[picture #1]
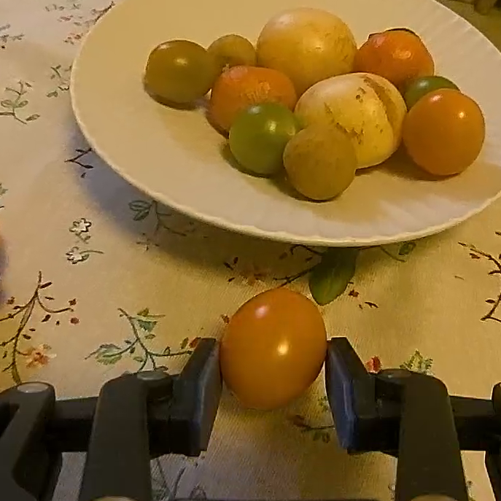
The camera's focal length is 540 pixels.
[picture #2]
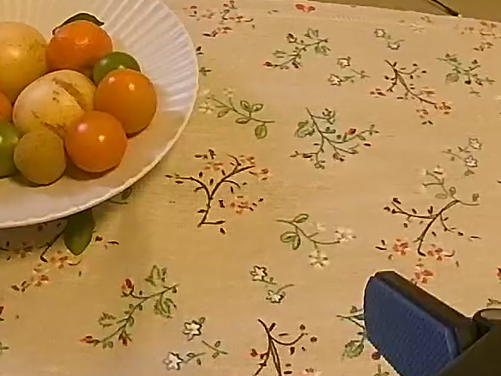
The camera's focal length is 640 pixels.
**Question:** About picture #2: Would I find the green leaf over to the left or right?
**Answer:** Left.

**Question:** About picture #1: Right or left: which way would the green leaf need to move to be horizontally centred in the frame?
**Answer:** Left.

